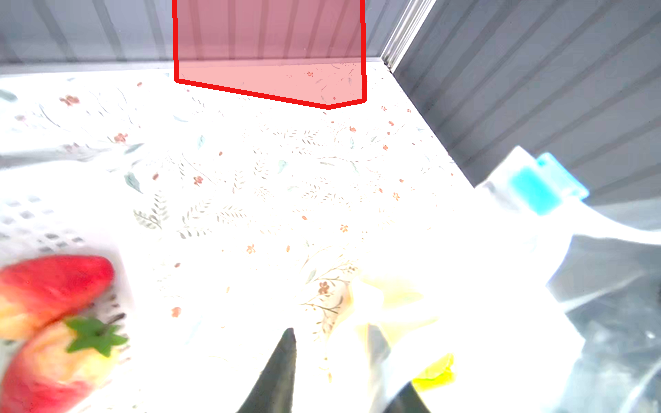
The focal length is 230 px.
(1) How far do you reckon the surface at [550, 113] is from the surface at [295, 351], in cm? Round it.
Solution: 58
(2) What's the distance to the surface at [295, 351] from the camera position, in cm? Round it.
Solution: 9
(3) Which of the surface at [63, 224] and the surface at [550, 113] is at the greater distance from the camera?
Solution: surface at [550, 113]
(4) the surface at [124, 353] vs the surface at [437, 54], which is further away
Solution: surface at [437, 54]
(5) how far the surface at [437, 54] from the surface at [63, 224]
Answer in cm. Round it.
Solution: 70
